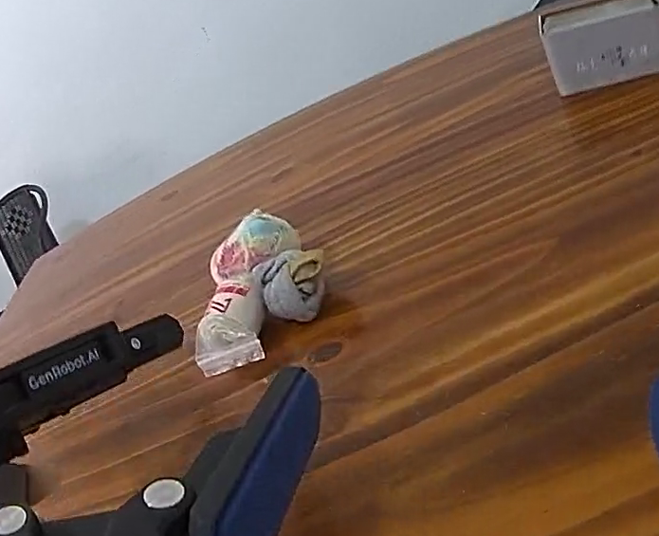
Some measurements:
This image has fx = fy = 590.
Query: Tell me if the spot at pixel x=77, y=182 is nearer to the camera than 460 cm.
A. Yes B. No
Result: A. Yes
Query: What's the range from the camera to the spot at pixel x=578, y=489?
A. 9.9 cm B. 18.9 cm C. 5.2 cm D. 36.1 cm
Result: B. 18.9 cm
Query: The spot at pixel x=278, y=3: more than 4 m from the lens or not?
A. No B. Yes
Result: A. No
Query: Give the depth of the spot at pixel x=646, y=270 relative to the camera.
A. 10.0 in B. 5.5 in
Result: A. 10.0 in
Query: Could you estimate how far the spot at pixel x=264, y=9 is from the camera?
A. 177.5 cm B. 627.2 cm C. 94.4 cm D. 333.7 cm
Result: A. 177.5 cm
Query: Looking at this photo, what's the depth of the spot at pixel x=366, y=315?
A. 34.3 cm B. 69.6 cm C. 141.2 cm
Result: A. 34.3 cm
